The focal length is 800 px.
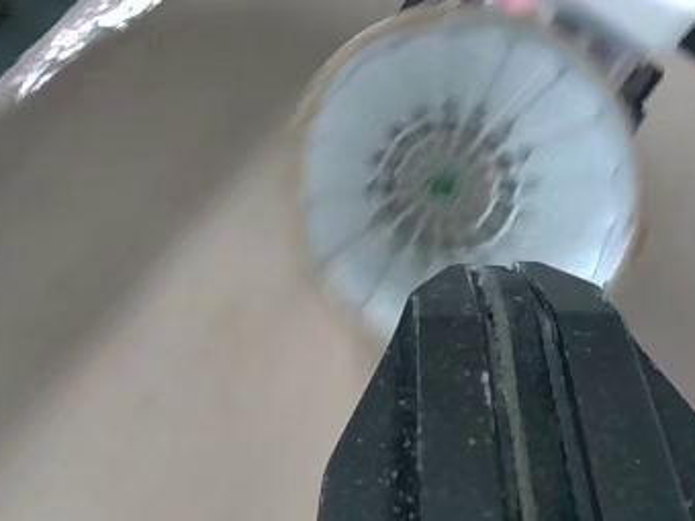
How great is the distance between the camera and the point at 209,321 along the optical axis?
0.836ft

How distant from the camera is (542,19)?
0.548 feet

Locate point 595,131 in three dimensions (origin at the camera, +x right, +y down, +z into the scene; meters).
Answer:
(0.051, -0.026, 0.159)

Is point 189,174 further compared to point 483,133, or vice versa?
point 189,174

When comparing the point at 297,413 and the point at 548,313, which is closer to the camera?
the point at 548,313

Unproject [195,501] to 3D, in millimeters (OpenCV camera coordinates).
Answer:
(-42, 67, 232)

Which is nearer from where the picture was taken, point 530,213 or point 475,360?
point 475,360

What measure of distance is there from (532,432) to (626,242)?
0.360ft

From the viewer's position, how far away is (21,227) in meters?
0.257

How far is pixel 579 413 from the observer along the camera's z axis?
0.207 feet

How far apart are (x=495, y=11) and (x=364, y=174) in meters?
0.043

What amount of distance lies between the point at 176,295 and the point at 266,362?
0.035m

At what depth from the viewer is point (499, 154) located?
0.168 metres

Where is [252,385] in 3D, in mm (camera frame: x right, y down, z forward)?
(-28, 37, 249)

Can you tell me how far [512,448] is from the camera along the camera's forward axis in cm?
6.1

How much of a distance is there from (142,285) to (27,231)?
0.127 ft

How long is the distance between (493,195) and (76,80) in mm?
175

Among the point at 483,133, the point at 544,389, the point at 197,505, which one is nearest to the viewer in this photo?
the point at 544,389

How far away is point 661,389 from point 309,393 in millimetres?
187

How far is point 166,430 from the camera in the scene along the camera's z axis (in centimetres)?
23.9

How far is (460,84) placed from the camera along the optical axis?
160 millimetres

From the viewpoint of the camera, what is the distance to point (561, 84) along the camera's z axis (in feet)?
0.516

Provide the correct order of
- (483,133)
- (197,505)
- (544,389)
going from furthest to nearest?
(197,505) > (483,133) > (544,389)
